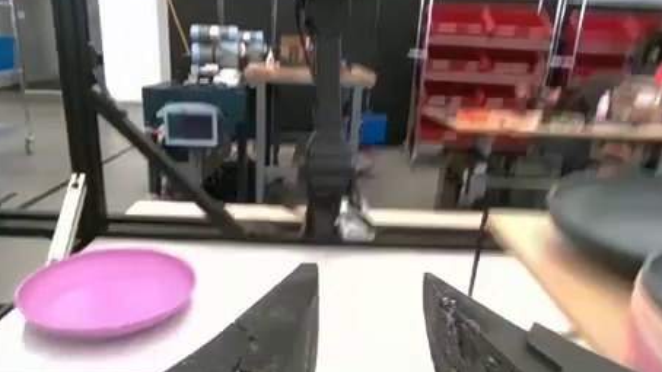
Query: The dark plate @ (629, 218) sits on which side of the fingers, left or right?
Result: I'm going with right.
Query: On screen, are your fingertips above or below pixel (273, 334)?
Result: In the picture, the fingertips are above pixel (273, 334).
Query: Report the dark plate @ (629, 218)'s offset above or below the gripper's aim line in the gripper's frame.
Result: It's 108 mm down.
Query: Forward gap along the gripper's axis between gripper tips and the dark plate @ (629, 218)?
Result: Estimated 293 mm.
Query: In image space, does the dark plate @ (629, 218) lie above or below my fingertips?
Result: In the frame, the dark plate @ (629, 218) is above the fingertips.
